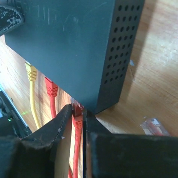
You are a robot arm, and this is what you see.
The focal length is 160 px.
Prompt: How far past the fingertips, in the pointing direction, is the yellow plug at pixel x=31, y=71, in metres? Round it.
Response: Around 0.06 m to go.

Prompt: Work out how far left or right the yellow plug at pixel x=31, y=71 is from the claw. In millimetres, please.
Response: Something like 54 mm left.

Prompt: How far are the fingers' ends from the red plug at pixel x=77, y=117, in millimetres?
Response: 9 mm away.

